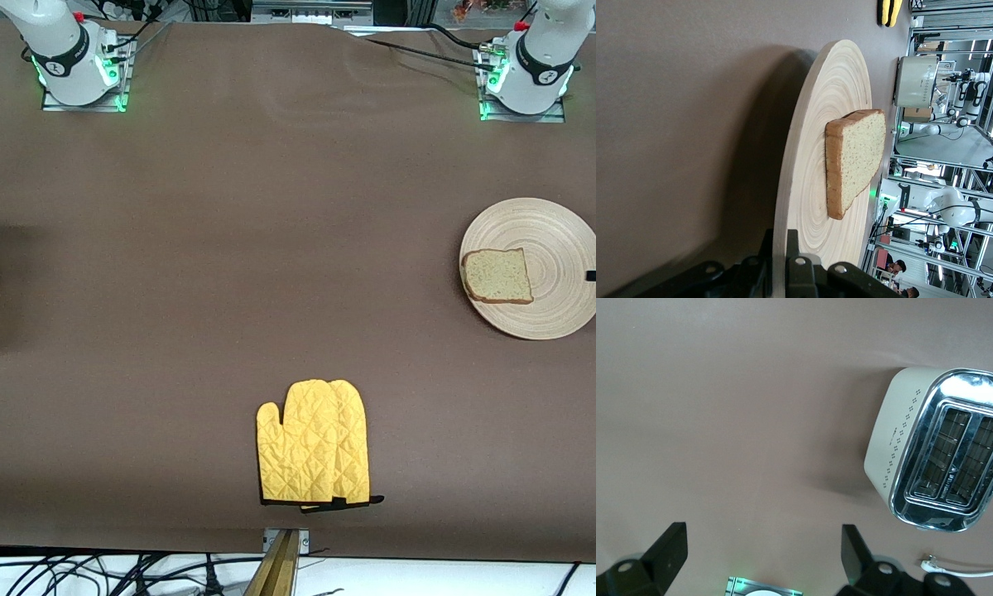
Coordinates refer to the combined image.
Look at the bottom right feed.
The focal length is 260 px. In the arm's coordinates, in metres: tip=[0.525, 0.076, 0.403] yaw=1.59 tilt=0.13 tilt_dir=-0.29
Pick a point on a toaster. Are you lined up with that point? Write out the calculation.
Toaster: at (935, 450)
Spot straight below the gripper: (784, 416)
Offset right in the image ≈ 0.240 m
Offset up in the image ≈ -0.026 m
Image right, in the arm's axes = (cos(yaw), sin(yaw)) = (cos(1.59), sin(1.59)) = (-0.019, 1.000)
Image up, in the arm's axes = (-sin(yaw), cos(yaw)) = (-1.000, -0.019)
Move = offset right · image right + offset up · image up = 0.240 · (-0.019, 1.000) + (-0.026) · (-1.000, -0.019) = (0.021, 0.240) m
Goal = tip + move = (0.525, 0.076) + (0.021, 0.240) = (0.546, 0.316) m
Length of the move = √(0.021² + 0.240²) = 0.241 m
Lined up (within 0.02 m)? 0.241 ≥ 0.02, so no
